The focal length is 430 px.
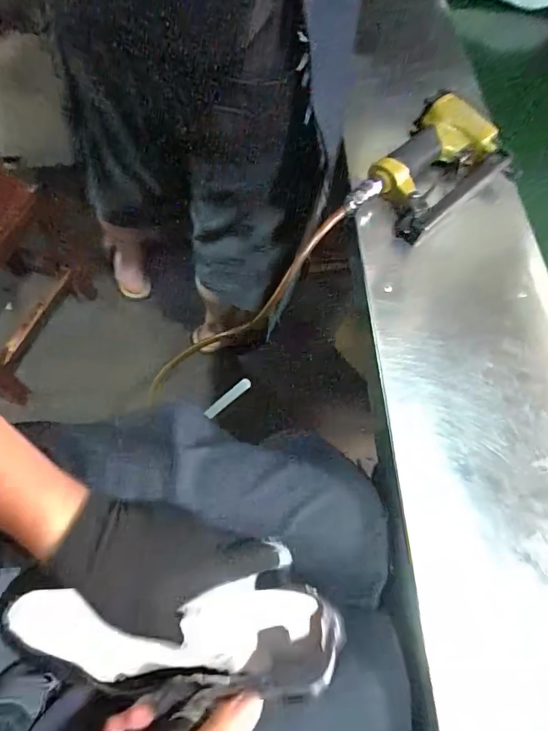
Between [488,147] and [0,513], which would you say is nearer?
[0,513]

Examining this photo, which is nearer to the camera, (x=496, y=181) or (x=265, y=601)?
(x=265, y=601)

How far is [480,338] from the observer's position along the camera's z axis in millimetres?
455

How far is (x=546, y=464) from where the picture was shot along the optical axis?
0.403m

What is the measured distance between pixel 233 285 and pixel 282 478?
532 mm

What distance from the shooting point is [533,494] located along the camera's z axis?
38.9cm

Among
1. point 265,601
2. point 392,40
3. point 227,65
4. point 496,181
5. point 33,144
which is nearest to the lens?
point 265,601

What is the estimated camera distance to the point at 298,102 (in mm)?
535

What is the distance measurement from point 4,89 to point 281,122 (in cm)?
87.5

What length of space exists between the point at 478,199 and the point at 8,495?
575 mm

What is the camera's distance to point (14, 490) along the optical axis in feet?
0.897

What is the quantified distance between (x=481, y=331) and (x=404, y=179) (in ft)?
0.644

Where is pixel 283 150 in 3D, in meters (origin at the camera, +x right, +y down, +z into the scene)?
(0.014, -0.309, 0.622)

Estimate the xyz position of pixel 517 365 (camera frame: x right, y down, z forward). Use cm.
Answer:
(25.0, 0.0, 44.5)

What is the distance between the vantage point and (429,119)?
53.7cm

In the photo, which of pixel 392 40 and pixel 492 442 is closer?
pixel 492 442

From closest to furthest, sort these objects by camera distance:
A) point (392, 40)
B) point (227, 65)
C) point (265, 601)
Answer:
point (265, 601) → point (227, 65) → point (392, 40)

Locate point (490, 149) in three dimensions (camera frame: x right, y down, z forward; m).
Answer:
(0.271, -0.270, 0.542)

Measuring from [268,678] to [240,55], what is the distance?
0.535 metres

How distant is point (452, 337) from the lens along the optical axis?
1.486 ft

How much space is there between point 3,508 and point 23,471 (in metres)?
0.024

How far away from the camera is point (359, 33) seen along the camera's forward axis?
2.521ft

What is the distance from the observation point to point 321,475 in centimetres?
39.1
